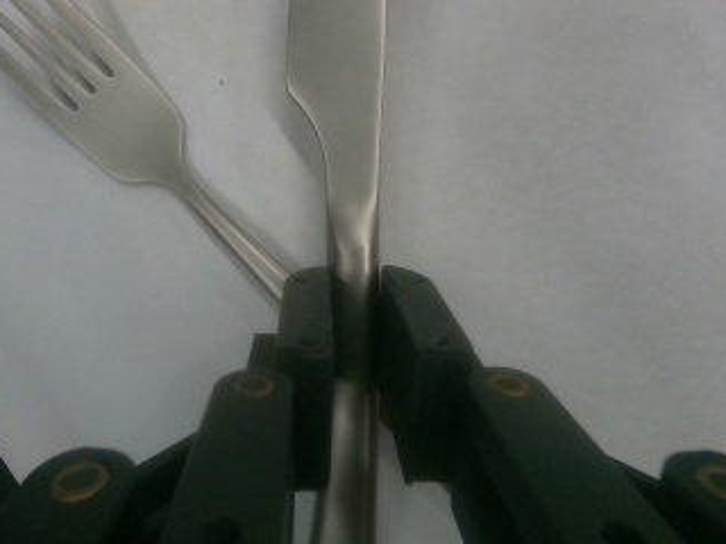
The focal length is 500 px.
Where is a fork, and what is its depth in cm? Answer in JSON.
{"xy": [105, 107], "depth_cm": 12.0}
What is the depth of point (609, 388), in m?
0.117
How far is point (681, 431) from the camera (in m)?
0.116
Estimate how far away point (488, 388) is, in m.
0.067
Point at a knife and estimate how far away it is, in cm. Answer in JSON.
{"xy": [336, 28], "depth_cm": 9.7}
